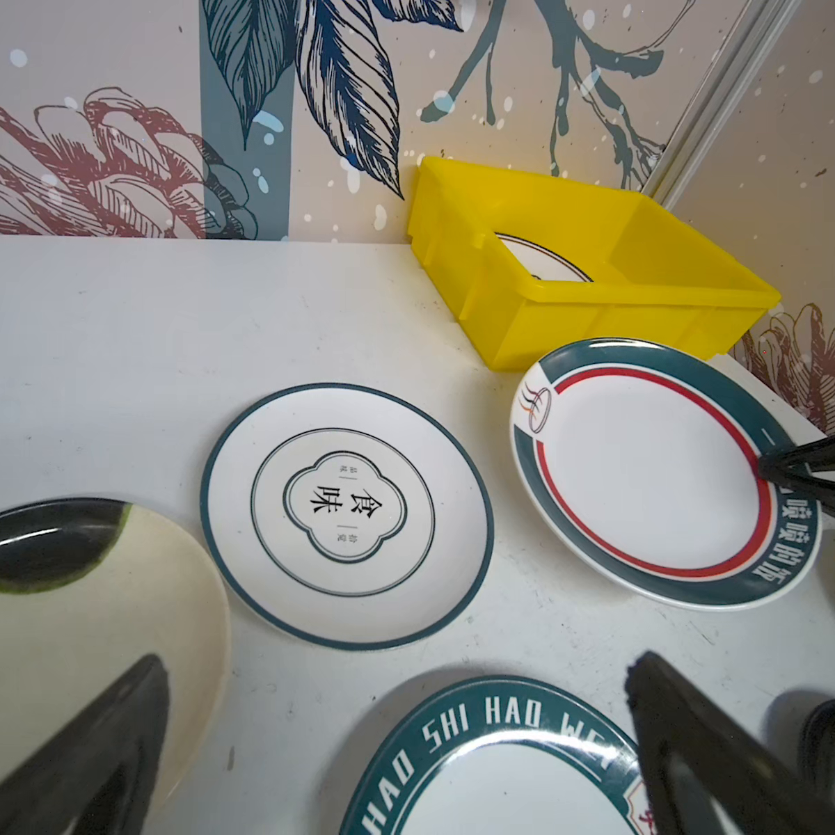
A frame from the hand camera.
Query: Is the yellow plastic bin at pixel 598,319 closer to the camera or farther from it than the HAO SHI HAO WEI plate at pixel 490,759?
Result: farther
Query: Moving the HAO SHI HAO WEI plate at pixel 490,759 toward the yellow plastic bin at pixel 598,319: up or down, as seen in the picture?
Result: up
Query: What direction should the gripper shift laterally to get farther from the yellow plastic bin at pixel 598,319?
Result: left
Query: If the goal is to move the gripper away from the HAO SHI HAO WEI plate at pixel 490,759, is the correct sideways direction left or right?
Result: left
